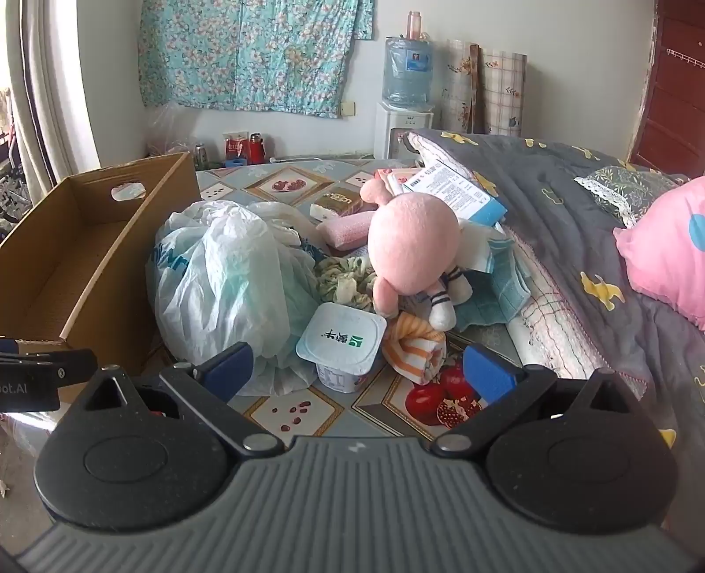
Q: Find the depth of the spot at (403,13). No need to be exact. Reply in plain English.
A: The range from the camera to the spot at (403,13) is 1416 mm.
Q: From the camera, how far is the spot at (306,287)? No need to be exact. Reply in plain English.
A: Along the camera's viewing axis, the spot at (306,287) is 317 mm out.
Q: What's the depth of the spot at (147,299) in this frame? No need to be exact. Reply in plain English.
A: In this image, the depth of the spot at (147,299) is roughly 321 mm.
